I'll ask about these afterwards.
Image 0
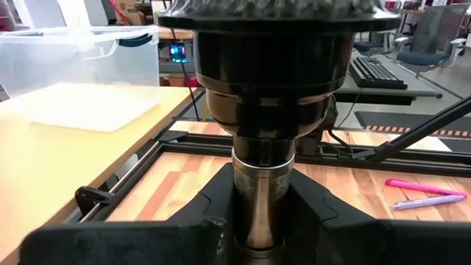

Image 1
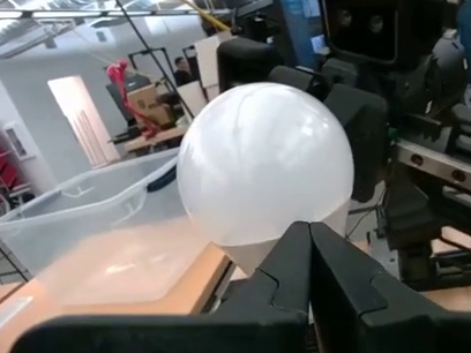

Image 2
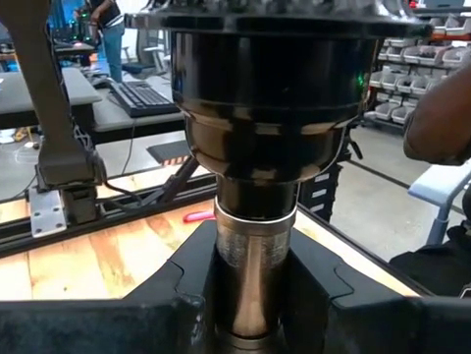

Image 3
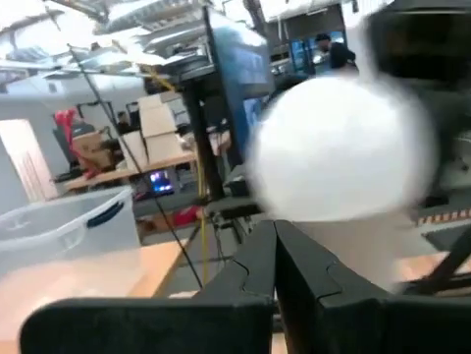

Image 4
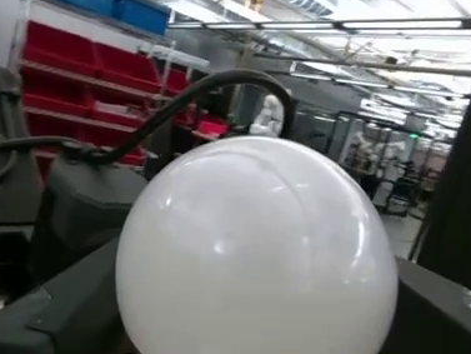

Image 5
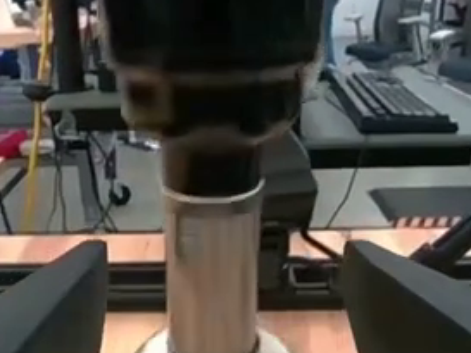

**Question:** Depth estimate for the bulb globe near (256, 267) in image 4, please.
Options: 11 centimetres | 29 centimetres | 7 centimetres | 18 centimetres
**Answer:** 7 centimetres

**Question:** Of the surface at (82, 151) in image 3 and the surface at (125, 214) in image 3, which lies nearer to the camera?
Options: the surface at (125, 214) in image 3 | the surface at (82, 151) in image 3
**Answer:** the surface at (125, 214) in image 3

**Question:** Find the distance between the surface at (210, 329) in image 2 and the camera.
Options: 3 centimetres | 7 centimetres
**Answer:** 7 centimetres

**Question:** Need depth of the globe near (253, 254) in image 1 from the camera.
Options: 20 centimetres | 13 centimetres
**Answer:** 13 centimetres

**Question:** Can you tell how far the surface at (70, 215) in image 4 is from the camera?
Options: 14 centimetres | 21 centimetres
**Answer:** 21 centimetres

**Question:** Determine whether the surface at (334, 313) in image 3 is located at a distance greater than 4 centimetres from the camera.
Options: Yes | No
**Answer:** Yes

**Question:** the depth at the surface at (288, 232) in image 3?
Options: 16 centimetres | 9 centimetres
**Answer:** 9 centimetres

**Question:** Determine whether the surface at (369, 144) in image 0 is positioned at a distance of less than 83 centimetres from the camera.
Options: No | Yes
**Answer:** Yes

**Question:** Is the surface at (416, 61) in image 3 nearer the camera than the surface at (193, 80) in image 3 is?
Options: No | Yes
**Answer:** Yes

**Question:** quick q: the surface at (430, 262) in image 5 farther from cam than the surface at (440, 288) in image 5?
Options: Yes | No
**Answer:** Yes

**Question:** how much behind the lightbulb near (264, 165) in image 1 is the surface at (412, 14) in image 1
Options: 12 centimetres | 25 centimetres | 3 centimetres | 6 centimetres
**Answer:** 6 centimetres

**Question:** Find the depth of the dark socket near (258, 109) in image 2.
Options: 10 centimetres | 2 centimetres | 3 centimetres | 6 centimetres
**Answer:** 6 centimetres

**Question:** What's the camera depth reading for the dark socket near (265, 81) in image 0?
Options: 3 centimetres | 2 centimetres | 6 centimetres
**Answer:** 6 centimetres

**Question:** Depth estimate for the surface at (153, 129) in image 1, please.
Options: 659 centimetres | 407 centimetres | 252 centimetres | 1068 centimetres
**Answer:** 252 centimetres

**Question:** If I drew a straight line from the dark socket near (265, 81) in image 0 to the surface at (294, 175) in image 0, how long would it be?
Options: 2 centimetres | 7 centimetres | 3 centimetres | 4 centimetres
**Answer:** 4 centimetres

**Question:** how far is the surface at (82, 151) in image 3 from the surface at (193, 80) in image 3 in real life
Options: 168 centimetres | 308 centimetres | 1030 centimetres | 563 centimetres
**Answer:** 168 centimetres

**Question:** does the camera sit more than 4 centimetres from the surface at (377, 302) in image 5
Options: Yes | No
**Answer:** Yes

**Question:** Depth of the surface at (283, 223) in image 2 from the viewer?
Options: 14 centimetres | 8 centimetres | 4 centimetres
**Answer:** 8 centimetres

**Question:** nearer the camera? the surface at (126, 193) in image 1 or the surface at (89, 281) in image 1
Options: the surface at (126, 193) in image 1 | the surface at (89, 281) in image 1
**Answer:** the surface at (126, 193) in image 1

